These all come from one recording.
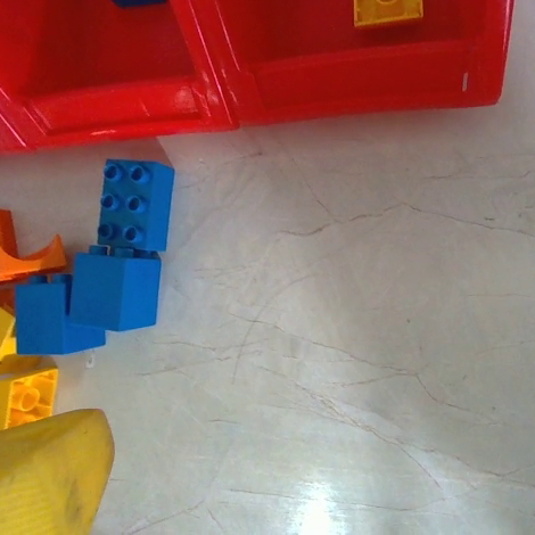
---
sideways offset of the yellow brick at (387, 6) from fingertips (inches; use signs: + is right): 1.1
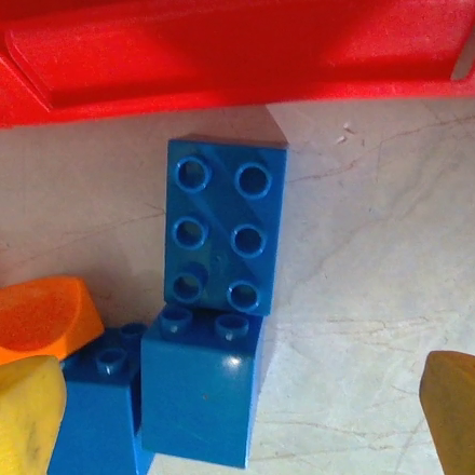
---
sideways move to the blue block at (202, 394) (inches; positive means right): -0.4
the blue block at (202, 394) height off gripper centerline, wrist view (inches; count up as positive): -0.9
